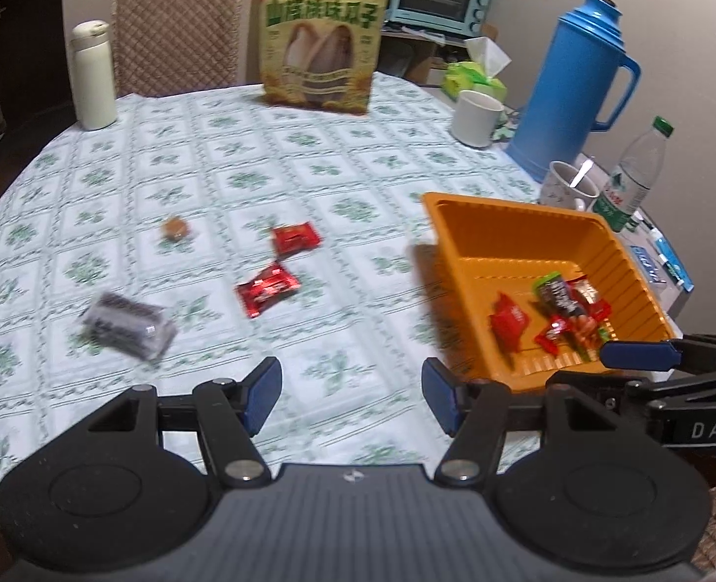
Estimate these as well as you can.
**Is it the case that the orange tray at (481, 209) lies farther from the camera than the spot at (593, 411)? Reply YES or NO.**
YES

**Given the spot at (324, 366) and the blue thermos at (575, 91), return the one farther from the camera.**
the blue thermos at (575, 91)

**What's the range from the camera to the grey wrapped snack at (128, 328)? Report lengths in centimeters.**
approximately 24.8 cm

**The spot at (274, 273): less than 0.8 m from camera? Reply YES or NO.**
YES

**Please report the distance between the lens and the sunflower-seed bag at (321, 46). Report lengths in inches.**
approximately 19.0 in

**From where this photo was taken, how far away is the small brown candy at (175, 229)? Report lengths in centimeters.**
approximately 33.4 cm

